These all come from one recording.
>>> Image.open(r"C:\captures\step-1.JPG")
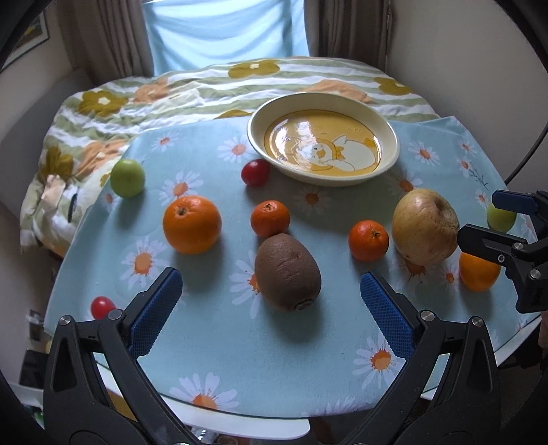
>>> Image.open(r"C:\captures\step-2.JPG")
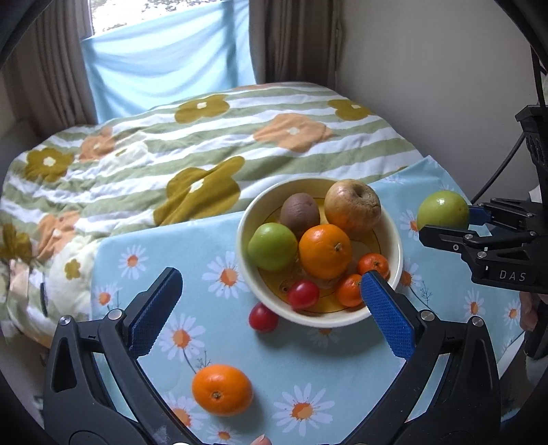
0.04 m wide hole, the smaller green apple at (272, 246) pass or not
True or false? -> False
